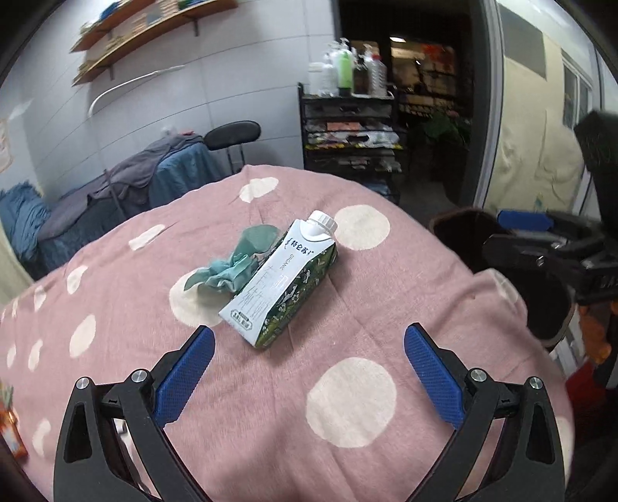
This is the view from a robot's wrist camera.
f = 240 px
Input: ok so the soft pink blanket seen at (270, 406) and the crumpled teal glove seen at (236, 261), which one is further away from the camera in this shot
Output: the crumpled teal glove
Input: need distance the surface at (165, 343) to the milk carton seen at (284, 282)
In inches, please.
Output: 5.1 in
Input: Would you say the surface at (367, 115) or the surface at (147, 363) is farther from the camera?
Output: the surface at (367, 115)
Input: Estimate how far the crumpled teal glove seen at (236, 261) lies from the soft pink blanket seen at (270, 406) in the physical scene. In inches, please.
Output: 4.8 in
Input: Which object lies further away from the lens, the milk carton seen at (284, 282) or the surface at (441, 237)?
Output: the surface at (441, 237)
